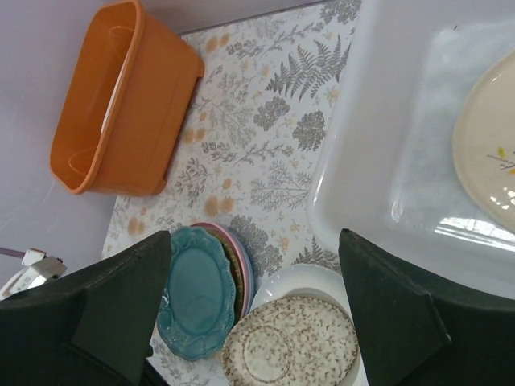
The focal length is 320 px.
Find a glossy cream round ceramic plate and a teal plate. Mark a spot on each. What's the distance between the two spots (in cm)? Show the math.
Glossy cream round ceramic plate: pixel (484, 138), depth ≈ 32.4 cm
Teal plate: pixel (195, 315), depth ≈ 49.3 cm
Gap in the image plane ≈ 41.2 cm
Depth gap = 49.3 - 32.4 = 16.9 cm
Straight-line distance = sqrt(gap in the image plane^2 + depth gap^2) = sqrt(41.2^2 + 16.9^2) = 44.5 cm
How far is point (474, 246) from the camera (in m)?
0.315
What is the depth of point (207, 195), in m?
0.597
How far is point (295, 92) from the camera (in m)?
0.502
